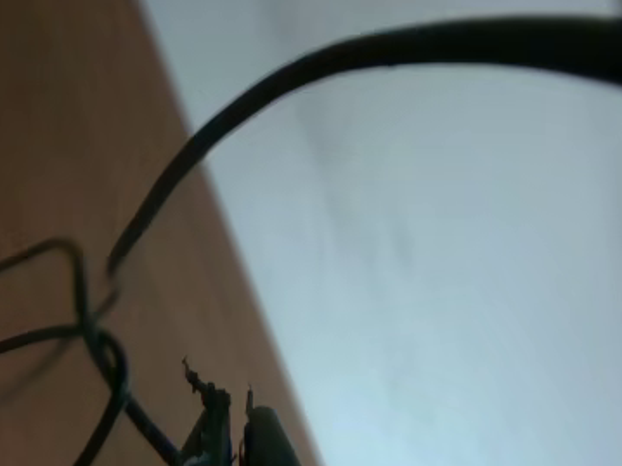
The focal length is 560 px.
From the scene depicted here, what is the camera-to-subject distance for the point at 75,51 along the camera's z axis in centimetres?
44.7

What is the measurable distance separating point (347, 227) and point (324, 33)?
0.188 metres

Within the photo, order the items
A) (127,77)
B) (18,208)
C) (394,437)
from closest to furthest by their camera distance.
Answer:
(18,208), (127,77), (394,437)

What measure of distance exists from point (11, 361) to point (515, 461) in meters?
0.513

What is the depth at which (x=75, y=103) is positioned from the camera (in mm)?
433

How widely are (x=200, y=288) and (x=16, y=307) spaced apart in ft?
0.693

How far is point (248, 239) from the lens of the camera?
2.011ft

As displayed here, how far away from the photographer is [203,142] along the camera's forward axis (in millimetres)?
589

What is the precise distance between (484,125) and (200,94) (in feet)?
0.909

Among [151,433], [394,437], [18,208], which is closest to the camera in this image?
[18,208]

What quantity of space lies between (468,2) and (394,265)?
248 mm

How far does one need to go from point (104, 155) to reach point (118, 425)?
0.215 meters

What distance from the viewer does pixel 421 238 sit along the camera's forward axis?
56.0 centimetres

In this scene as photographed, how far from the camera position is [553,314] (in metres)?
0.550

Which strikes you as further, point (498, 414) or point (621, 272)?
point (498, 414)

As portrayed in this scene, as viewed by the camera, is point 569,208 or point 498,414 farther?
point 498,414

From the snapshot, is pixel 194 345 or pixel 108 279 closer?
pixel 108 279

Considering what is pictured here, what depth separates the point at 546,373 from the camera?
570 millimetres

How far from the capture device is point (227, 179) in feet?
1.957

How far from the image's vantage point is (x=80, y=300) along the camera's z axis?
0.392 meters

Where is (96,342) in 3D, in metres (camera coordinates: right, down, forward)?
(-0.158, 0.080, 0.398)

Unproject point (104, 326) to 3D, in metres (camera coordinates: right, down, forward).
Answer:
(-0.155, 0.070, 0.409)

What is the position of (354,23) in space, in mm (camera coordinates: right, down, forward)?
(38, -189, 514)
